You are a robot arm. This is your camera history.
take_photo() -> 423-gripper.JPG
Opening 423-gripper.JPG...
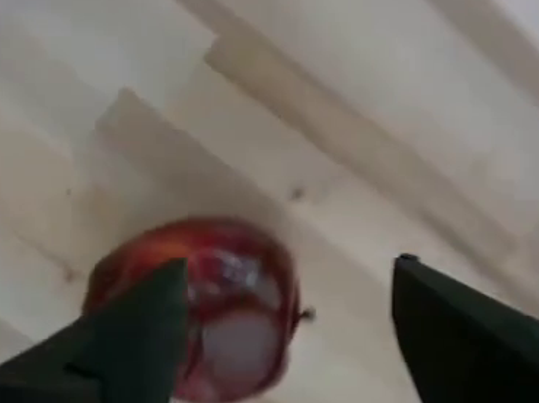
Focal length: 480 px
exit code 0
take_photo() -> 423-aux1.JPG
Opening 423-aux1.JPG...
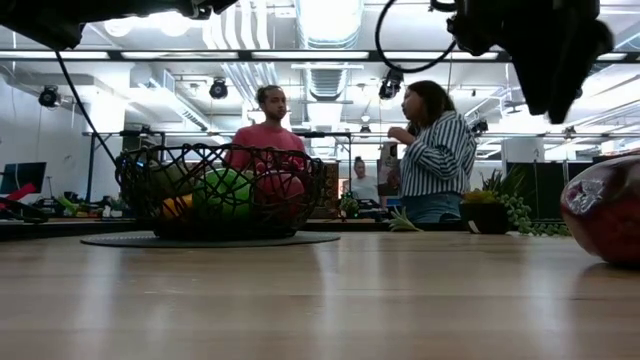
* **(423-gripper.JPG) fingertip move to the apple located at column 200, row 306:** left: 0.03 m; down: 0.04 m; forward: 0.05 m
